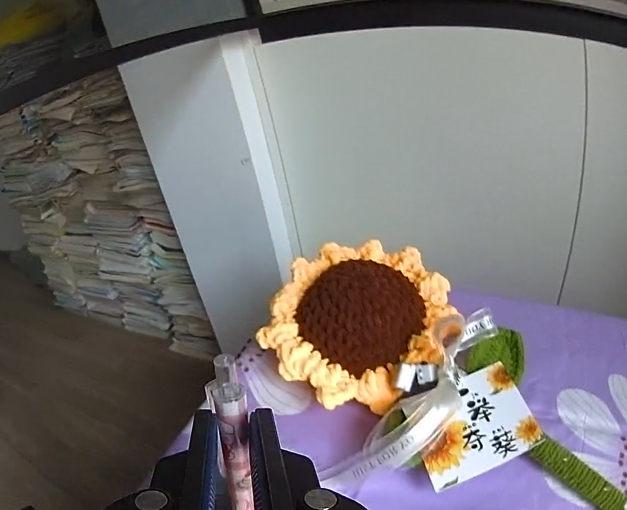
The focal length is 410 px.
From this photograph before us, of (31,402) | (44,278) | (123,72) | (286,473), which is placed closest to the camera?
(286,473)

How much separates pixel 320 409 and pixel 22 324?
1.68 m

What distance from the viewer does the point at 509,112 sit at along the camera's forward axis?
0.54 metres

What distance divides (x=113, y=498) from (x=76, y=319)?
87.8 cm

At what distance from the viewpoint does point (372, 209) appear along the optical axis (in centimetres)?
72.5

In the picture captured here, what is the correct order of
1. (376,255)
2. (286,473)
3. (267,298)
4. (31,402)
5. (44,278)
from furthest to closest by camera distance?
(44,278)
(31,402)
(267,298)
(376,255)
(286,473)

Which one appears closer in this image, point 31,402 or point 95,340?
point 31,402

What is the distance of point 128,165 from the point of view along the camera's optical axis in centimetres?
88.9

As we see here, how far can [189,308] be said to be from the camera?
1096 millimetres

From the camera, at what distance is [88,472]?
84.5 centimetres

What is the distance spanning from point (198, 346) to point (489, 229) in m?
0.89

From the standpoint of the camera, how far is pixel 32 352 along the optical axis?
128.7 centimetres

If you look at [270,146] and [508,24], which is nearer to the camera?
[508,24]

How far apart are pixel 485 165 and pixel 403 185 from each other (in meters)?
0.14

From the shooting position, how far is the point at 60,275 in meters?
1.36

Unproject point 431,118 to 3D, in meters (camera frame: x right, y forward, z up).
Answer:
(0.187, 0.594, 0.211)

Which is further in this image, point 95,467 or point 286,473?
point 95,467

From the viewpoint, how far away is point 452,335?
0.37m

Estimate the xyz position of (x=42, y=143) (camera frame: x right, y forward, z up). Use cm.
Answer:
(-77.3, 99.0, 36.2)

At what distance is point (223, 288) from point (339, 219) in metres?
0.31

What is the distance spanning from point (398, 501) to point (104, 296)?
1290mm

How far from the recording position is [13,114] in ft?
3.16

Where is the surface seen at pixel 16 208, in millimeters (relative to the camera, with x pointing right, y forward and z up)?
(-1079, 1226, 214)
